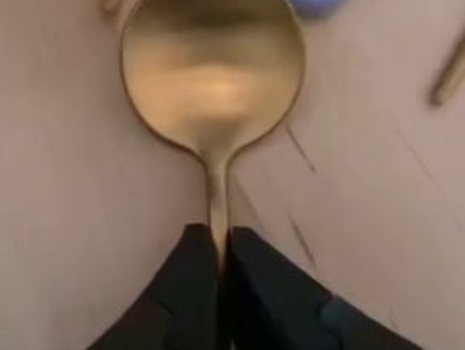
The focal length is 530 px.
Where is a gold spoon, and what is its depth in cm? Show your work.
Position in the image: (211, 40)
Edge pixels: (168, 140), (304, 72)
Apparent size = √((304 − 168)² + (140 − 72)²) = 152 px
True size ≈ 3.1 cm
Depth = focal length × true size ÷ apparent size = 530 × 3.1 ÷ 152 = 10.8 cm
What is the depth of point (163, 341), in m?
0.06
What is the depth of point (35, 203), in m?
0.11
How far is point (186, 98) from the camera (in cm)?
10.9
